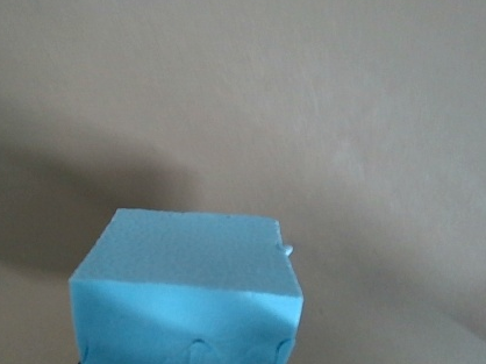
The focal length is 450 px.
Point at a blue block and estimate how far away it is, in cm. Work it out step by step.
Position in the image: (187, 300)
Edges: (76, 334), (292, 347)
Span in the image = √((292 − 76)² + (347 − 334)²) = 216 px
True span ≈ 5.6 cm
Distance = focal length × true span / span in the image = 450 × 5.6 / 216 = 11.7 cm
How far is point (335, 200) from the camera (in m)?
0.234
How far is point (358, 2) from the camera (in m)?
0.201
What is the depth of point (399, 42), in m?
0.210
